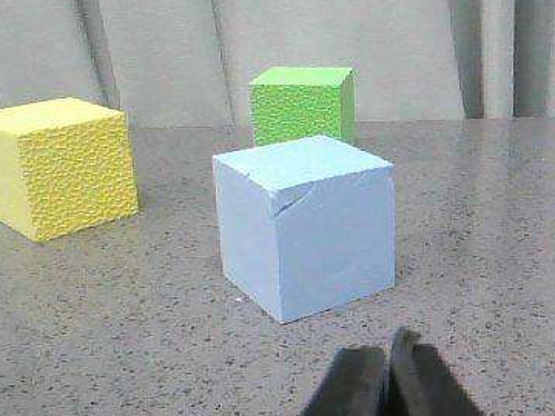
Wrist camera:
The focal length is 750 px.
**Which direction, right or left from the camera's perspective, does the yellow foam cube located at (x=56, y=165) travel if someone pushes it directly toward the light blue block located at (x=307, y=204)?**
right

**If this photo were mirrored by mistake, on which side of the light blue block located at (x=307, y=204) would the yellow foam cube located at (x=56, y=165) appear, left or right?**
right

